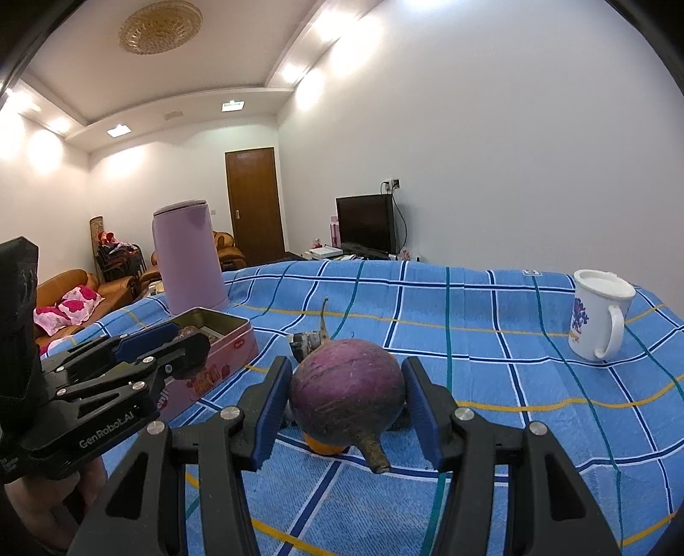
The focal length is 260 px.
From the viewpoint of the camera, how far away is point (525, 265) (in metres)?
1.12

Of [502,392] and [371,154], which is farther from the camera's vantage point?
[371,154]

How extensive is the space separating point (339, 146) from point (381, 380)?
2.76m

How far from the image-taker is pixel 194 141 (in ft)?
10.99

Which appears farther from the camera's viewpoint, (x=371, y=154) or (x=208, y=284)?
(x=371, y=154)

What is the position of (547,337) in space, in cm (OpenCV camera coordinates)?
(28.4, 6.0, 28.6)

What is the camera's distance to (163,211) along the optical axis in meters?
0.39

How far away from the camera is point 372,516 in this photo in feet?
0.40

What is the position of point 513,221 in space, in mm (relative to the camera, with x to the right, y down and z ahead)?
(873, -379, 1122)

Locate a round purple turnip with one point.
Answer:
[349,391]

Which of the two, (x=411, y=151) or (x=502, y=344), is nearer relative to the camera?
(x=502, y=344)

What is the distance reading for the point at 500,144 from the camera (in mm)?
1035

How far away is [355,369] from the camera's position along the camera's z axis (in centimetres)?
9.6

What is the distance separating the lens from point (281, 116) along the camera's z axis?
365.0cm

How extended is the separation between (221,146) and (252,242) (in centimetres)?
183.8

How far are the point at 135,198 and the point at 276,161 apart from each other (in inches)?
102.52

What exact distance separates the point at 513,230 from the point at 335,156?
199.8cm

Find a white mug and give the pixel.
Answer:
(599, 316)

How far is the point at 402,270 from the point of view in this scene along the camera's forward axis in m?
0.45
